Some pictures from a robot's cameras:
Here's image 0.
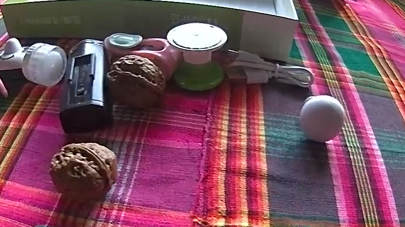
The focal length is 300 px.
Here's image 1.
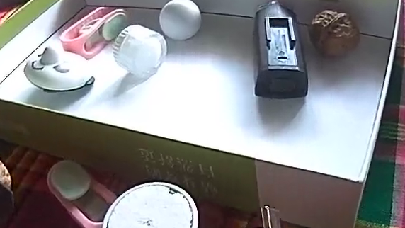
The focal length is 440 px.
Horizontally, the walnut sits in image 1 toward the right.
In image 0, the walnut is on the left.
